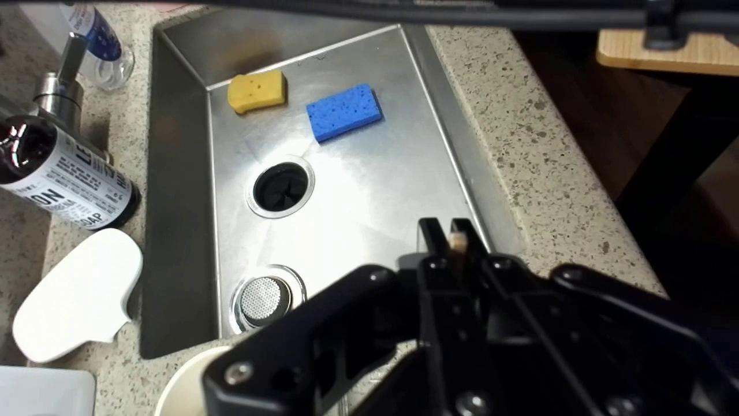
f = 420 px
1. the depth at point x=661, y=84?
Approx. 1.389 meters.
2. How far is it from point x=101, y=137 over to point x=234, y=240?
Approx. 0.220 meters.
3. Give the pixel coordinates of a sink.
x=370, y=191
